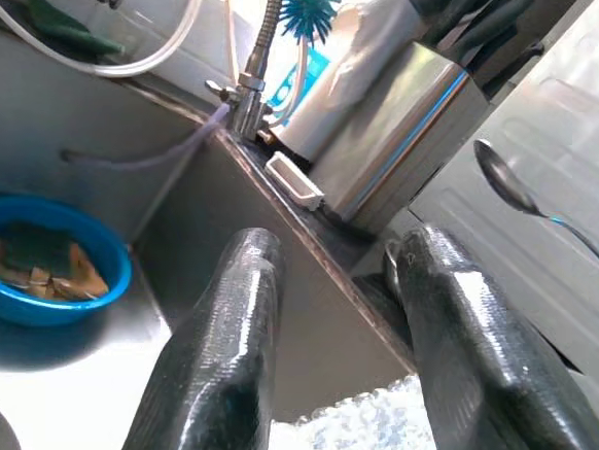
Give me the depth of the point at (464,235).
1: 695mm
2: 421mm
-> 1
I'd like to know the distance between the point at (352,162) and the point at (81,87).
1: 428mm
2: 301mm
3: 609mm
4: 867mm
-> 2
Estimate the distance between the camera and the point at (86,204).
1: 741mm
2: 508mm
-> 2
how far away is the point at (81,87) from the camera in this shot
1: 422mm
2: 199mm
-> 1
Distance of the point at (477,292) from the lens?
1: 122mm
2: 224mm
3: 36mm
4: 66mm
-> 4
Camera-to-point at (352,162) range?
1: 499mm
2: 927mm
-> 1
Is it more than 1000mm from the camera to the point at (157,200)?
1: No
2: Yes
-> 1
